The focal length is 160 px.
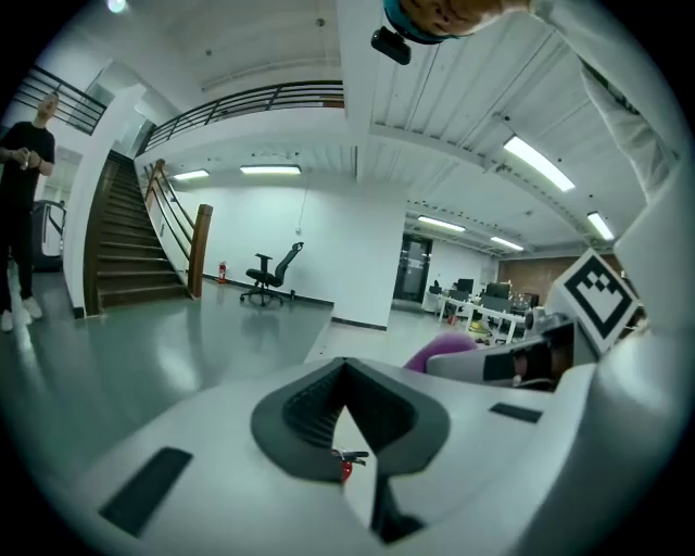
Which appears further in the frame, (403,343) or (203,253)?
(403,343)

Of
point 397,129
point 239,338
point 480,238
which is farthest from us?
point 480,238

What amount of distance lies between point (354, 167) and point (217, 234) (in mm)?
3147

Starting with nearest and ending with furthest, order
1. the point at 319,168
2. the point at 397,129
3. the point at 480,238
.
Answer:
the point at 397,129 < the point at 319,168 < the point at 480,238

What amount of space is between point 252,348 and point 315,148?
2.852 meters

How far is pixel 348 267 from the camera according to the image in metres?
2.909

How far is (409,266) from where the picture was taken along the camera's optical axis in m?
5.233

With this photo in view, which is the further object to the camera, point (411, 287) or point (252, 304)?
point (411, 287)

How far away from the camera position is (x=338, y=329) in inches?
103.32

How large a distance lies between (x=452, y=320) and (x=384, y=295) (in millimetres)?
3014

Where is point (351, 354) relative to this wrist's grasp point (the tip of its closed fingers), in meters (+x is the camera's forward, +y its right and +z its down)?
(1.774, 0.055, 0.882)

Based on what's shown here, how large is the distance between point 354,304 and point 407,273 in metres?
3.061

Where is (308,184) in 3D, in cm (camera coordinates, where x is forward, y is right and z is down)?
(287.2, -71.7, -181.6)

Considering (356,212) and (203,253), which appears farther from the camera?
(356,212)

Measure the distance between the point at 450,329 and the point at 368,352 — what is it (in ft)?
9.605

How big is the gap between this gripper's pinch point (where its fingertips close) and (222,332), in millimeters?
1596

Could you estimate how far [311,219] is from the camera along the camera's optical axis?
2.899 m

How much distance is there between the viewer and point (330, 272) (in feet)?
9.590

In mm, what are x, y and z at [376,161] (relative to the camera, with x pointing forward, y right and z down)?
(2333, 495, -1918)

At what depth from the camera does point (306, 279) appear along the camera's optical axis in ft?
9.658

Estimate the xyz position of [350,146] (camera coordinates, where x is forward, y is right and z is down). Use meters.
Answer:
(2.081, 0.062, -1.995)

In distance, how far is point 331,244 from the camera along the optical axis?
9.526 feet

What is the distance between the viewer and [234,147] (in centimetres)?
193.5

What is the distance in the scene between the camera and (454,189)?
2.516 m

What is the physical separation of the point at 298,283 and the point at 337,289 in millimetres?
732

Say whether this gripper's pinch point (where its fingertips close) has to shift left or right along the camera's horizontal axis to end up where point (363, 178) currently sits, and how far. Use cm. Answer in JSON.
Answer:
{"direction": "right", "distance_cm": 31.8}

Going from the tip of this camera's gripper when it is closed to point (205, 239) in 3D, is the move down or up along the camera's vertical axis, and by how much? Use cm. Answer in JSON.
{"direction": "up", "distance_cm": 58.5}
